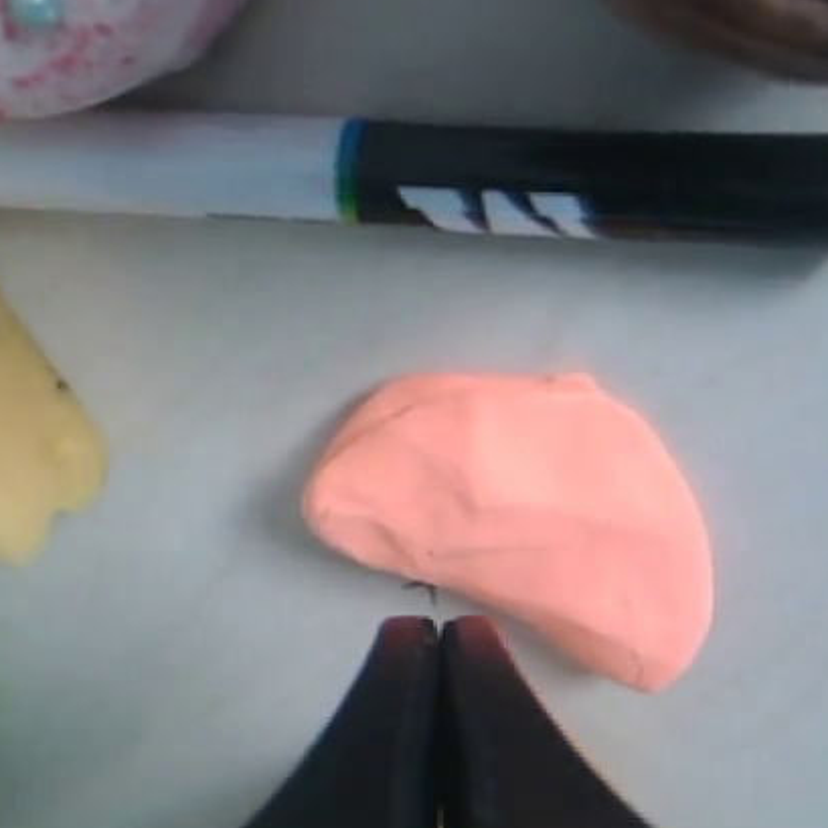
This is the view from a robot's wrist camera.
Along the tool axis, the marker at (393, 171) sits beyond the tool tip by 4.1 centimeters.
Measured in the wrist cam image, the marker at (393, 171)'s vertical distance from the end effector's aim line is 5.7 centimeters up.
